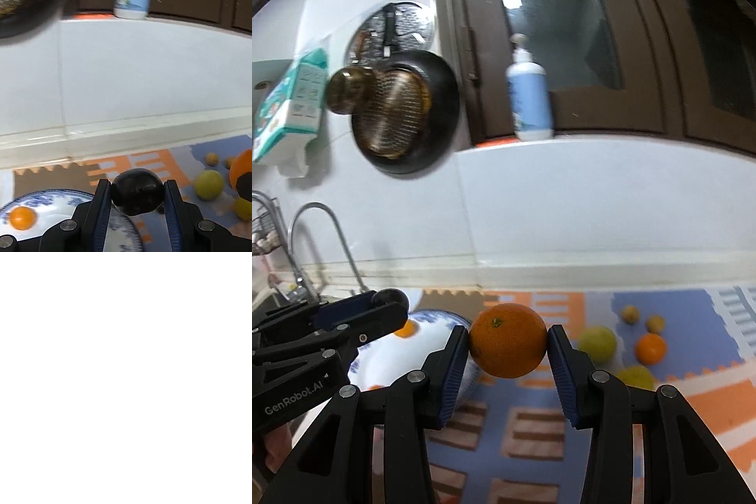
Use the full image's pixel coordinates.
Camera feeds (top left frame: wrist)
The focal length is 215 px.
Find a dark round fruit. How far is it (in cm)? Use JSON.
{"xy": [137, 190], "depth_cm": 11.0}
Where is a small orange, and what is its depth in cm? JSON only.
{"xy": [21, 218], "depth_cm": 23.1}
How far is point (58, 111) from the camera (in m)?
0.350
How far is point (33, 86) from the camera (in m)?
0.311
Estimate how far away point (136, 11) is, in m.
0.319
